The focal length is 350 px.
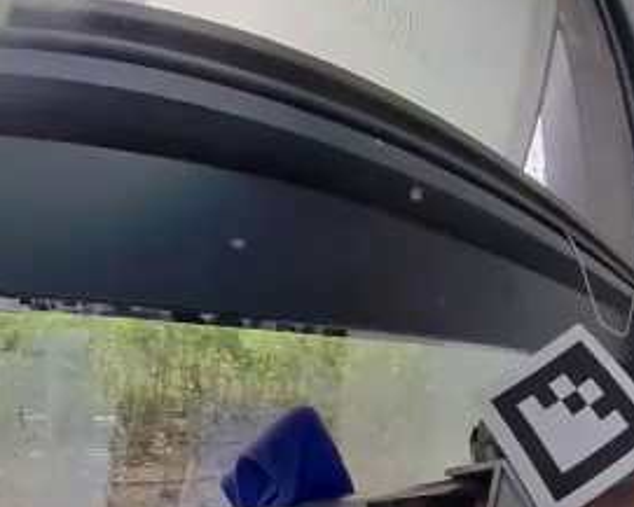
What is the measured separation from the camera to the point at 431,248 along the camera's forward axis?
0.22 metres

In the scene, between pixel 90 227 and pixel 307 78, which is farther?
pixel 307 78

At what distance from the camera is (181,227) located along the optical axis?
0.14 meters

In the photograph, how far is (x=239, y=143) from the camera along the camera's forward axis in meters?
0.15

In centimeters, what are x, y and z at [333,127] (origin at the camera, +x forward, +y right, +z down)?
(16.7, 0.8, -5.8)

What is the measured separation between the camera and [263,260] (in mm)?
162

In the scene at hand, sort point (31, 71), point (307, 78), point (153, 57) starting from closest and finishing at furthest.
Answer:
point (31, 71)
point (153, 57)
point (307, 78)

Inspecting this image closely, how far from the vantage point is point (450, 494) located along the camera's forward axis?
0.13 meters

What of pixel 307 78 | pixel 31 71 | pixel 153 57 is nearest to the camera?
pixel 31 71

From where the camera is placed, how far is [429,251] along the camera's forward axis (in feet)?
0.72

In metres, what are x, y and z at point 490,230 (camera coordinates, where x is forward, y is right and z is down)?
(0.236, 0.115, -0.019)

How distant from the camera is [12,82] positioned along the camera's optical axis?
0.333 ft

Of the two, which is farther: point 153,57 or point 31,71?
point 153,57

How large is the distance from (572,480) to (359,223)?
150mm

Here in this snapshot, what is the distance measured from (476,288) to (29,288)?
0.26 metres

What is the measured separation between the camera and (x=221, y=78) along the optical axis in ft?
0.47

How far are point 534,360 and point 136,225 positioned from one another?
17.8 cm

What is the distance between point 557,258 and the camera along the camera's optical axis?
0.28 m

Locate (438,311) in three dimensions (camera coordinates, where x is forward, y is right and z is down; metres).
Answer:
(0.222, 0.078, 0.035)

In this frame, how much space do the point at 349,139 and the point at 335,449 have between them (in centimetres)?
17.5

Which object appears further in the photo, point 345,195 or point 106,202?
point 345,195

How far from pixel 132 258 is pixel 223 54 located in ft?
0.32

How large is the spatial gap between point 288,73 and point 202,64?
0.04 metres
